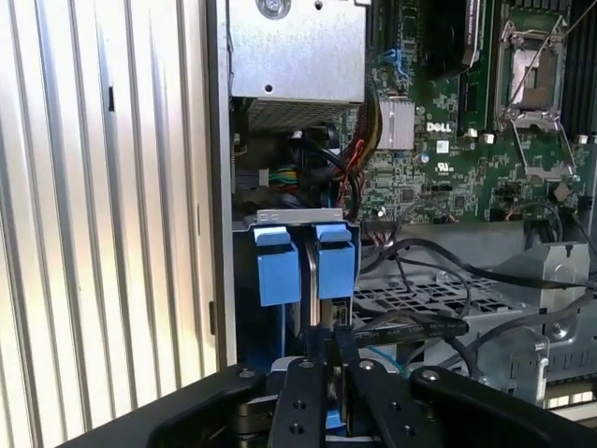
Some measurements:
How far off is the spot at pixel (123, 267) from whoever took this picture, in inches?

13in

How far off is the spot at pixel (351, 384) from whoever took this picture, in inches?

4in

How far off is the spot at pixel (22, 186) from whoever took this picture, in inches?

11in

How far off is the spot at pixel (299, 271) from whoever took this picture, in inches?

8in

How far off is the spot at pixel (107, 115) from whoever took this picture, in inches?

12in

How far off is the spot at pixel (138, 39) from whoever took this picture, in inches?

12in

